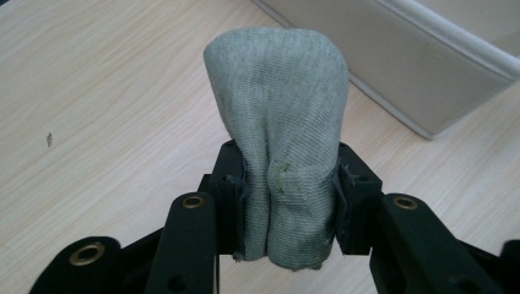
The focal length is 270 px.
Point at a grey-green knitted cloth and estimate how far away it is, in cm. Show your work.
Pixel: (276, 67)
Edge pixels: (268, 28), (316, 266)
Size in pixels = √((316 − 268)² + (266 − 28)²) = 243 px
Physical size ≈ 8.0 cm
Distance = focal length × physical size / size in pixels = 270 × 8.0 / 243 = 8.9 cm
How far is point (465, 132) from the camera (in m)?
0.245
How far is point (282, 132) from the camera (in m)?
0.086
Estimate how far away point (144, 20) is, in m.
0.316
